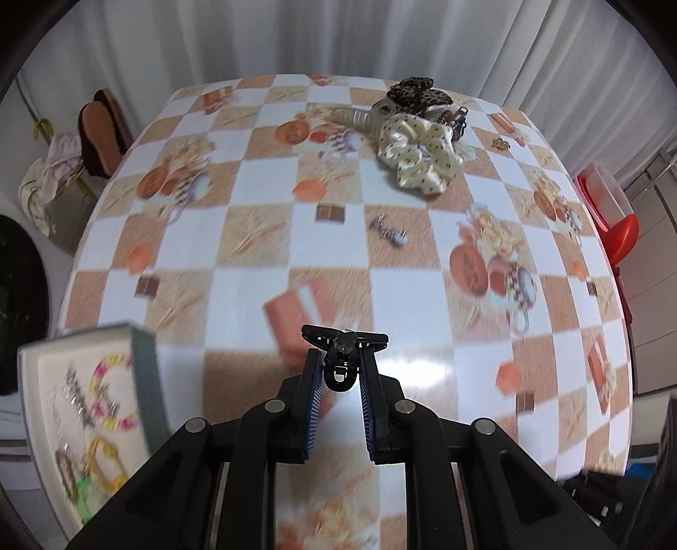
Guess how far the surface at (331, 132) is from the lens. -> 10.8 inches or so.
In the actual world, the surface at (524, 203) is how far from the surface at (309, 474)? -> Somewhere around 14.8 inches.
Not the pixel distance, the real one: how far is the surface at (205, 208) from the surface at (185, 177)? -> Approximately 2.5 inches.
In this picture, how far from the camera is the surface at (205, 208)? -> About 8.6 inches from the camera.
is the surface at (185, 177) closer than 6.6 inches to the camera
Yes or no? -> no
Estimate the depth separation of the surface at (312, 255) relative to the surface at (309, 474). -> Roughly 2.4 inches.
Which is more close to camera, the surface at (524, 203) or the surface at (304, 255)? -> The surface at (304, 255) is closer.
